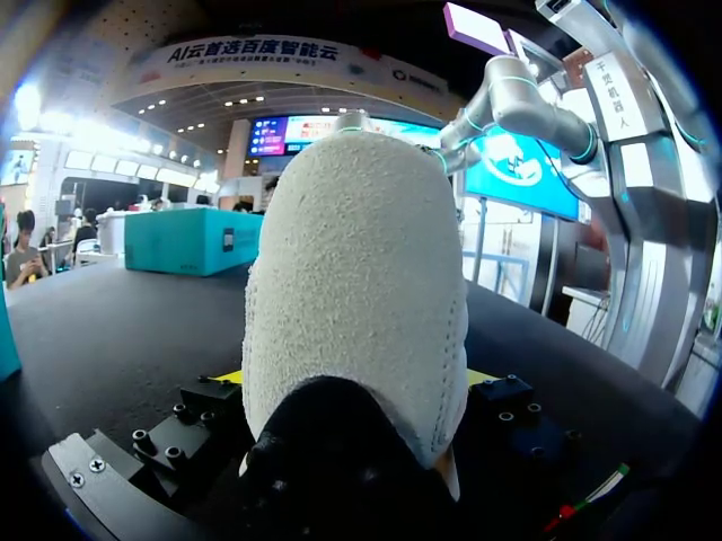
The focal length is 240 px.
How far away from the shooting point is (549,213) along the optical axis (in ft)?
4.212

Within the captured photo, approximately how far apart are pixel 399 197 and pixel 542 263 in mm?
2112

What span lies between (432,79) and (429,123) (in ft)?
4.390

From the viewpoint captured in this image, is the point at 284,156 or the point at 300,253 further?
the point at 284,156

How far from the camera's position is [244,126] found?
5430 mm

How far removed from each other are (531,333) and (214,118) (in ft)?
26.828

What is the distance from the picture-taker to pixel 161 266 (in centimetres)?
39.8

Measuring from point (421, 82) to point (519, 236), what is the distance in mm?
4722

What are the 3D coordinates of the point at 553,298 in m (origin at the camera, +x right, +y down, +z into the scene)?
(1.570, 0.178, 1.455)

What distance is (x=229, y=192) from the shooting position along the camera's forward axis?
5140mm

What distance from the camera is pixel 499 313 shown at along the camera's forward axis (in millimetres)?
347

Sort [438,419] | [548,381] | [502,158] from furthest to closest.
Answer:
1. [502,158]
2. [548,381]
3. [438,419]

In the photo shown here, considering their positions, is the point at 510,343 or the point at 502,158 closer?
the point at 510,343

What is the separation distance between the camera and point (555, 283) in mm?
1437

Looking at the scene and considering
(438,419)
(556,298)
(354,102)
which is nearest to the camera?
(438,419)

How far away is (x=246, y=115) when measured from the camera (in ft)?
17.445

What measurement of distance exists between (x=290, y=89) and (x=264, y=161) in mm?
2201

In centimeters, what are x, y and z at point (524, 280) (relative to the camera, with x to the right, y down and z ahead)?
(176.8, 4.3, 212.4)

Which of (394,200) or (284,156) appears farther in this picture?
(284,156)

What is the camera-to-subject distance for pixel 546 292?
1494 mm

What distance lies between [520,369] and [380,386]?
0.203 metres

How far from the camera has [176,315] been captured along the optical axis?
0.223 meters

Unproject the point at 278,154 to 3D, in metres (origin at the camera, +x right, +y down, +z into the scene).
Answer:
(-2.282, -3.414, 5.838)
